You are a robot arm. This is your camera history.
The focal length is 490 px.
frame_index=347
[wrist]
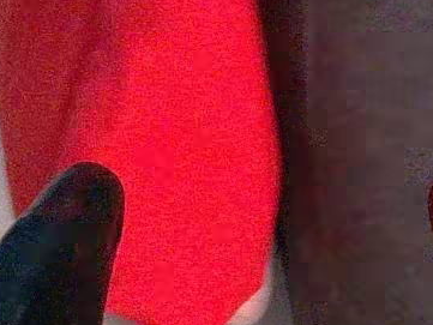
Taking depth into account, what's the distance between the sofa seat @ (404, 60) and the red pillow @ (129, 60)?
about 5.8 inches
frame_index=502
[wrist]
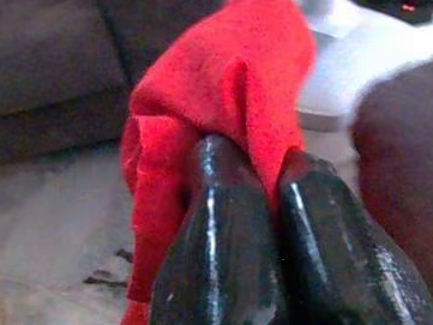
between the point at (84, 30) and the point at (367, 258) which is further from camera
the point at (84, 30)
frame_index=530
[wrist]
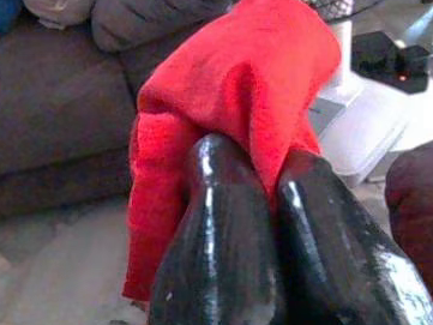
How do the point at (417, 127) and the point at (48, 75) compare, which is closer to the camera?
the point at (417, 127)
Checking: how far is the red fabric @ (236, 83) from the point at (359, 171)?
about 23.9 inches
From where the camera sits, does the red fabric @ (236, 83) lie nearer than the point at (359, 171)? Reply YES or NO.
YES
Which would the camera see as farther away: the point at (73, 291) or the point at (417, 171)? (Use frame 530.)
the point at (73, 291)
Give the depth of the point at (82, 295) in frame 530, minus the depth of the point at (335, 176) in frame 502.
36.9 inches
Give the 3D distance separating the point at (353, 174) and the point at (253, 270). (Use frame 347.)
about 2.9 inches
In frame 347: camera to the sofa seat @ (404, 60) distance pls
about 9.8 inches
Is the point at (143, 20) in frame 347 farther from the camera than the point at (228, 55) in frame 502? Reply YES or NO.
YES
